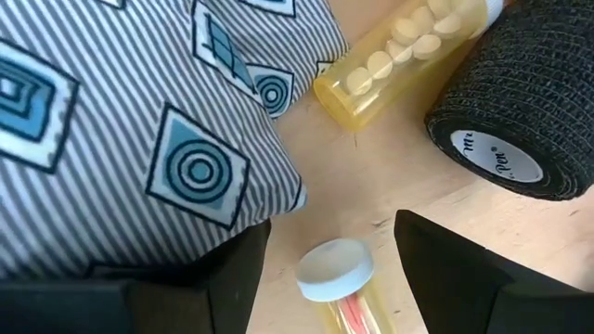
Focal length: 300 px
In the plane at right angles to the fingers, the tool must move to align with the white cap at (x=334, y=284) by 2 mm to the right and 19 mm down.
To point right at the black bandage roll at (x=516, y=102), I need to shift 53 mm to the right and 44 mm up.
The white cap at (x=334, y=284) lies at roughly 106 mm from the camera.
